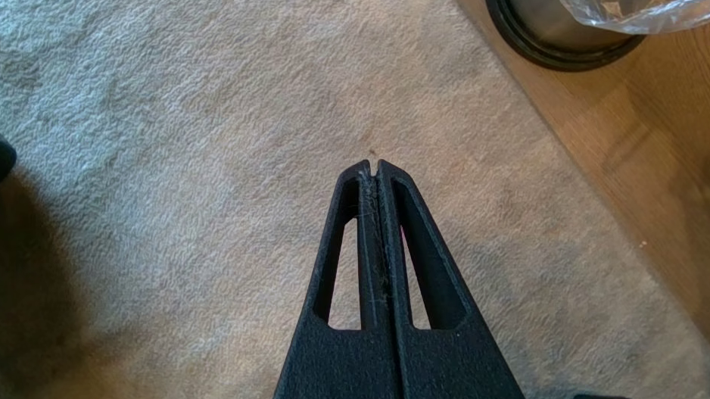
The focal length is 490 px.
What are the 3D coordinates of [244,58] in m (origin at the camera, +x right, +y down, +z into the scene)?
(-0.143, -0.181, 0.639)

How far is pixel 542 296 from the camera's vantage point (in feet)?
2.162

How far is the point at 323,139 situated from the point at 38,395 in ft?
1.629

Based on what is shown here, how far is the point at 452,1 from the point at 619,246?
0.388 m

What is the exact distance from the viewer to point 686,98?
0.675m

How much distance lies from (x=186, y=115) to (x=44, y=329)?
33.3 centimetres

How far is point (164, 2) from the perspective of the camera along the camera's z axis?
24.99 inches

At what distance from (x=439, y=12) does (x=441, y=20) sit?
1.1cm

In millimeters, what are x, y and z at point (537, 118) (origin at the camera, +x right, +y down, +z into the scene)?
(236, -105, 662)

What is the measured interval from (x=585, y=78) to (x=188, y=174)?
20.99 inches

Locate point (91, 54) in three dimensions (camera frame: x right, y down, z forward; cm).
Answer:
(-34.2, -18.7, 63.0)

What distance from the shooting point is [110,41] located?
2.071 ft

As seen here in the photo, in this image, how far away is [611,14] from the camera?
385 mm

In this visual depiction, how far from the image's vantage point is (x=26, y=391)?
61.9 centimetres

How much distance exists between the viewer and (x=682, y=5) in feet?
1.175

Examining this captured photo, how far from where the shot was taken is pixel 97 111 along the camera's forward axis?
0.629 metres

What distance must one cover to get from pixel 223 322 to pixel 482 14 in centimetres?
52.3

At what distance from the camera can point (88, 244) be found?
626 mm
